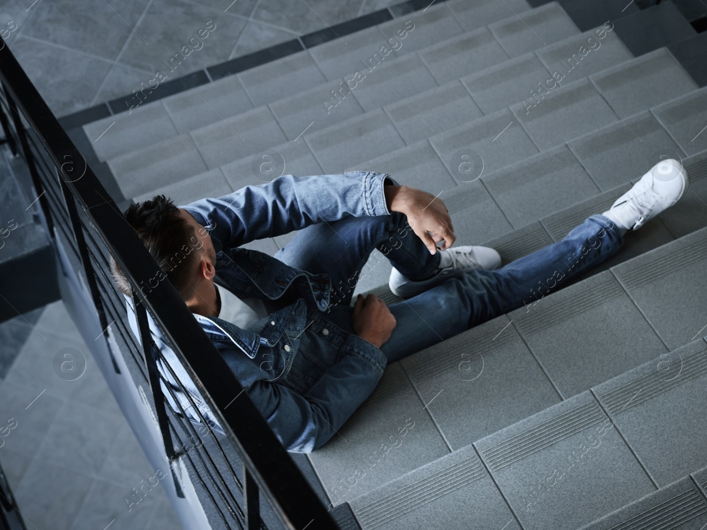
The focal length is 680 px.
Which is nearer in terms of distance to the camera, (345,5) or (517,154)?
(517,154)

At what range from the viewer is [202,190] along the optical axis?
2.57 m

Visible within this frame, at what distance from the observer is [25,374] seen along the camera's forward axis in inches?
157

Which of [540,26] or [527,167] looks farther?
[540,26]

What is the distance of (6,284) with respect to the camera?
284 cm

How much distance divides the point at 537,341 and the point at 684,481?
1.56 ft

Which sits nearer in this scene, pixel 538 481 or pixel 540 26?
pixel 538 481

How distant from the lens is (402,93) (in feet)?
10.2

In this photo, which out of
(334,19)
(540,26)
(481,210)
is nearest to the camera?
(481,210)

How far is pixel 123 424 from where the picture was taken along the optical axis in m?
4.03

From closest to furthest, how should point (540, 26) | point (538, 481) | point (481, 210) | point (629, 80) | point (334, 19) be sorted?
point (538, 481)
point (481, 210)
point (629, 80)
point (540, 26)
point (334, 19)

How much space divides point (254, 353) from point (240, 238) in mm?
351

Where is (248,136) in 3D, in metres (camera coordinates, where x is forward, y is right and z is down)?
(2.96, -0.46, -0.56)

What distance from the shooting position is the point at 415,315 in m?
1.77

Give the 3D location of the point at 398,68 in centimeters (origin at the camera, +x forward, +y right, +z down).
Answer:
(316, 21, -92)

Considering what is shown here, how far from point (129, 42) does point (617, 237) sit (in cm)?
315

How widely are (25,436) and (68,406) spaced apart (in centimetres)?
28

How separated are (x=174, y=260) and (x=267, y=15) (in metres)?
3.14

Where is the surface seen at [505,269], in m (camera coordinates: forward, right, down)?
(1.93, 0.43, 0.01)

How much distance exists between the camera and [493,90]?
2.89 metres

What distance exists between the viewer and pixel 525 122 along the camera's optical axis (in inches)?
102

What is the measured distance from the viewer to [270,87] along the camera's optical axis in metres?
3.45

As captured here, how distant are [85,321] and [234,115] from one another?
3.92ft
